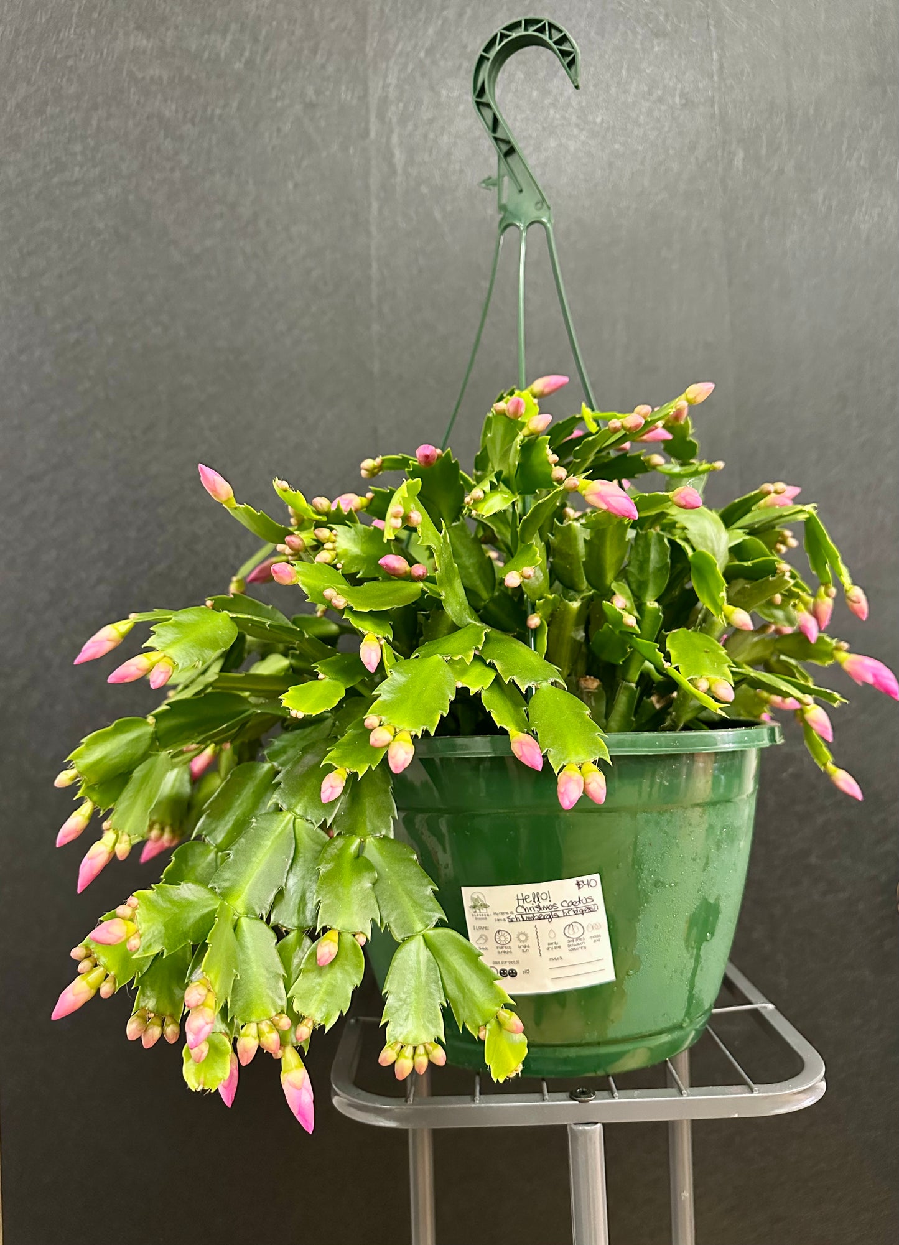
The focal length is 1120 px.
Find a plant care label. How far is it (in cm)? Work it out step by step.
Location: (542, 934)
Edge pixels: (466, 915), (610, 949)
Span in the image = sqrt((610 - 466)^2 + (949 - 915)^2) = 148 px
Physical span: about 7.7 cm
Depth = focal length * physical span / span in the image = 1120 * 7.7 / 148 = 58.3 cm
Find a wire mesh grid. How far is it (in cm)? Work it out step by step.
Location: (664, 1092)
Edge pixels: (335, 1099), (820, 1062)
Span in the image = sqrt((820 - 335)^2 + (1099 - 1062)^2) = 486 px
Physical span: about 27.6 cm
Depth = focal length * physical span / span in the image = 1120 * 27.6 / 486 = 63.6 cm
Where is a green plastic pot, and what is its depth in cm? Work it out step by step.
Location: (635, 863)
Edge pixels: (419, 747), (721, 967)
Span in the image = sqrt((721 - 419)^2 + (967 - 747)^2) = 374 px
Physical span: about 20.0 cm
Depth = focal length * physical span / span in the image = 1120 * 20.0 / 374 = 59.9 cm
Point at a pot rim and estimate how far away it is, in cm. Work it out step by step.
Location: (616, 742)
Edge pixels: (415, 747), (781, 737)
Span in the image = sqrt((781 - 415)^2 + (747 - 737)^2) = 366 px
Physical span: about 19.2 cm
Depth = focal length * physical span / span in the image = 1120 * 19.2 / 366 = 58.8 cm
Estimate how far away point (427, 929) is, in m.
0.54
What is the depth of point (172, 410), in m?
0.95
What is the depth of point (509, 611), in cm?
64.7
